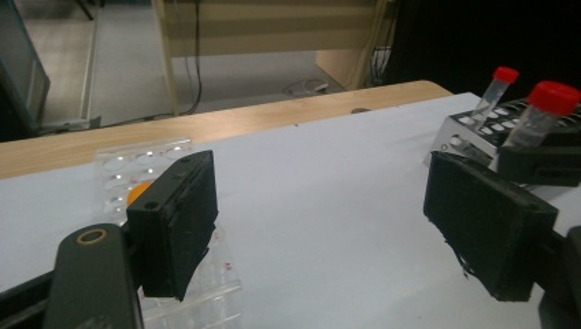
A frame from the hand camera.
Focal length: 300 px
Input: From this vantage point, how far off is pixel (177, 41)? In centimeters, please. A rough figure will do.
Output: 135
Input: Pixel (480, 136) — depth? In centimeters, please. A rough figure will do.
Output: 33
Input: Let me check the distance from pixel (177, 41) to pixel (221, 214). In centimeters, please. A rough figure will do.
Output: 130
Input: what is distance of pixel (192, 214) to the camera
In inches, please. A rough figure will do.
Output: 3
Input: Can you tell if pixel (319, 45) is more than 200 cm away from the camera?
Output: No.
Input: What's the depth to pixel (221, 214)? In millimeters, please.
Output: 300
